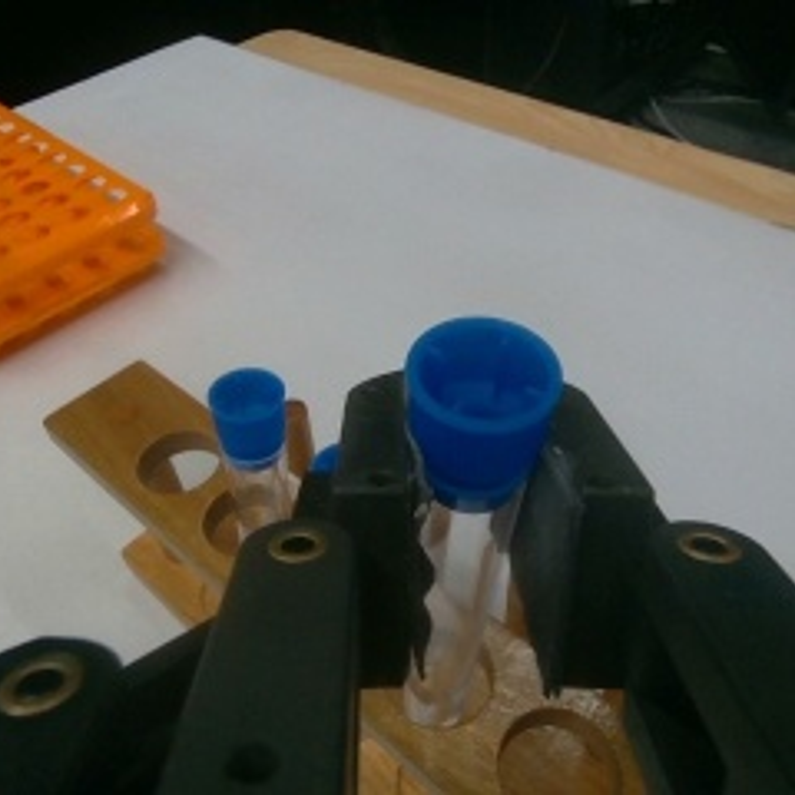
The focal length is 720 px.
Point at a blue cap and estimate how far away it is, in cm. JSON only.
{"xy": [481, 366], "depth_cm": 8.1}
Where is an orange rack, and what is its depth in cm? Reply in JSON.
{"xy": [41, 223], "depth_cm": 36.2}
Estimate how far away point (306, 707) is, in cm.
5.1
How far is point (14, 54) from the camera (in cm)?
110.5
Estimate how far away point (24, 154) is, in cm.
42.1
